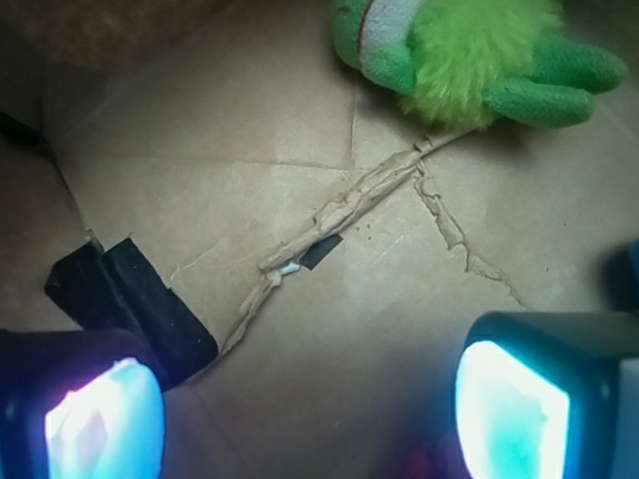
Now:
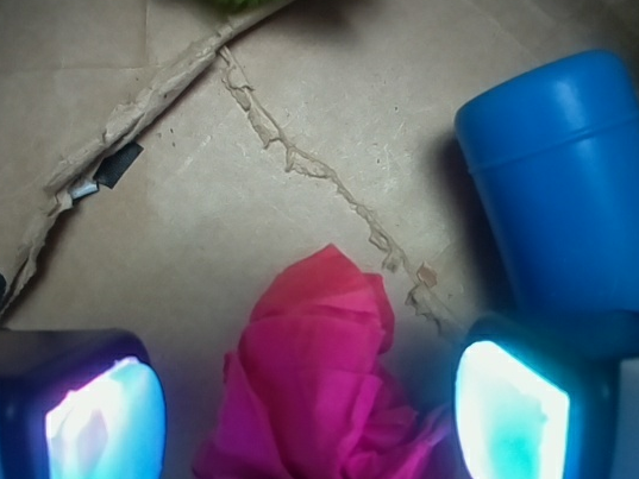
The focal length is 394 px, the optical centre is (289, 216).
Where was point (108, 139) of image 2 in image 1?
[323, 231]
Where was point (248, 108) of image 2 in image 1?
[436, 214]
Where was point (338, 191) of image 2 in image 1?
[510, 294]
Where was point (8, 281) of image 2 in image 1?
[219, 342]
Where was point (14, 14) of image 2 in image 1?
[233, 110]
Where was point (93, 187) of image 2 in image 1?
[296, 267]
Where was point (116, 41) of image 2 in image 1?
[324, 144]
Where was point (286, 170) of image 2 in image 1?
[465, 270]
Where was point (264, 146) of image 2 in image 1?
[448, 248]
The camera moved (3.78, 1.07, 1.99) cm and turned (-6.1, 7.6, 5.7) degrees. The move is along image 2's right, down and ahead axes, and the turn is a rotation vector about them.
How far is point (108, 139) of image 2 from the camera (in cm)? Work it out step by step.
Match in image 1: (323, 231)
Lens distortion: small
Corrected for the turn = (323, 231) rotated by (6.1, -7.6, -5.7) degrees = (270, 188)
Shift in x = 270 - 108 = 162 px
Pixels from centre = 270 - 289 = -19 px
Depth = (focal length * move right - pixels from centre * move ahead) / shift = (394 * 3.78 - (-19) * 1.99) / 162 = (1489.32 - (-37.81)) / 162 = 1527.13 / 162 = 9.4 cm
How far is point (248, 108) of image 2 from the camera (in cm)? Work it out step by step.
Match in image 1: (436, 214)
Lens distortion: small
Corrected for the turn = (436, 214) rotated by (6.1, -7.6, -5.7) degrees = (377, 161)
Shift in x = 377 - 248 = 129 px
Pixels from centre = 377 - 289 = 88 px
Depth = (focal length * move right - pixels from centre * move ahead) / shift = (394 * 3.78 - 88 * 1.99) / 129 = (1489.32 - 175.12) / 129 = 1314.2 / 129 = 10.2 cm
